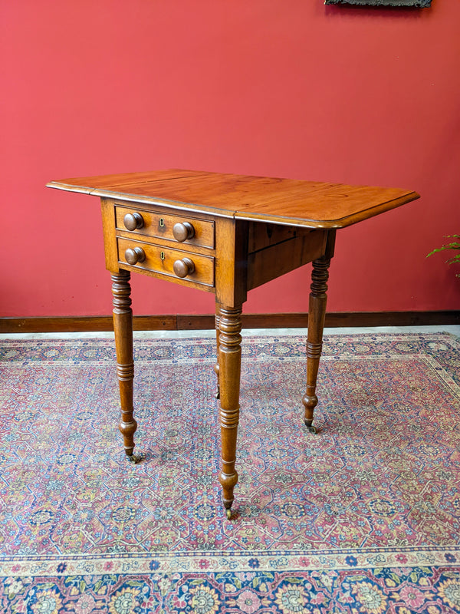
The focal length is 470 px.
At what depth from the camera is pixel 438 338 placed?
3256 mm

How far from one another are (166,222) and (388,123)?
2.11 metres

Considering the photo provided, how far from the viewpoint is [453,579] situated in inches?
60.0

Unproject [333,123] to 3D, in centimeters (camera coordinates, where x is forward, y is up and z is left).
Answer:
(301, 116, -66)

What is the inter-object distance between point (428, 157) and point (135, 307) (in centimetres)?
221

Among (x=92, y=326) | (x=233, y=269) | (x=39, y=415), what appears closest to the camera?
(x=233, y=269)

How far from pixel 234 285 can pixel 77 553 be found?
106 centimetres

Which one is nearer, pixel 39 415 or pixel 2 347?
pixel 39 415

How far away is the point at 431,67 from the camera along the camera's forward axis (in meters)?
2.93

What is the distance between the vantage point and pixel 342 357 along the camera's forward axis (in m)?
3.00

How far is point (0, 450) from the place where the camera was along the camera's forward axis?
2123 mm

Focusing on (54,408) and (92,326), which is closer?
(54,408)

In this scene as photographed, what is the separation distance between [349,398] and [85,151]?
2183 millimetres

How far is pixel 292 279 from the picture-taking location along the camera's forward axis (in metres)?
3.31

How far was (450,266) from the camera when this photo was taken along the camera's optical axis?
11.0 feet

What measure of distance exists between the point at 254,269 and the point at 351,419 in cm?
121

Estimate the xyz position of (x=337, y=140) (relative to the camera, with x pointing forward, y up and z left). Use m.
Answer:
(3.04, 1.07, -0.69)

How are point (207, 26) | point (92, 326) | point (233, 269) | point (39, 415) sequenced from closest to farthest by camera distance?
point (233, 269), point (39, 415), point (207, 26), point (92, 326)

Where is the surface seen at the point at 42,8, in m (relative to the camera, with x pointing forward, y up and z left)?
(2.74, 1.73, 1.09)

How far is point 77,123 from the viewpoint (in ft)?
9.60

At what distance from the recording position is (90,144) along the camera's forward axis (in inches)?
117

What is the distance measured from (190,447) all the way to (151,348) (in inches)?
41.1
